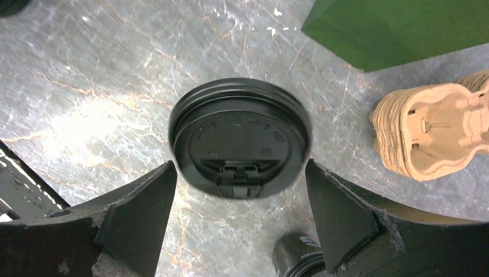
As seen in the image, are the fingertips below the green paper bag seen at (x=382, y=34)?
yes
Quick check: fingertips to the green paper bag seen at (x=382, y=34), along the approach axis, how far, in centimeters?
15.6
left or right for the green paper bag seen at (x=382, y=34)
right
